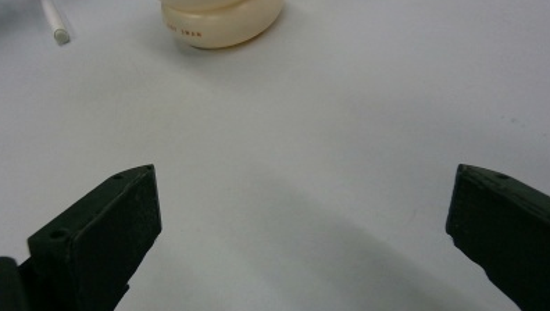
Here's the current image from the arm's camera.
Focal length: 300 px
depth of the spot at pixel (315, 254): 14 cm.
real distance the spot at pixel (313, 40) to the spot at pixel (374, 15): 5 cm.
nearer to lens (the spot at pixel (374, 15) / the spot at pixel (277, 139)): The spot at pixel (277, 139).
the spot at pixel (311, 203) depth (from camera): 15 cm.
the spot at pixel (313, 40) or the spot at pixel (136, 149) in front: The spot at pixel (136, 149).
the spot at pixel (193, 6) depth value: 21 cm.
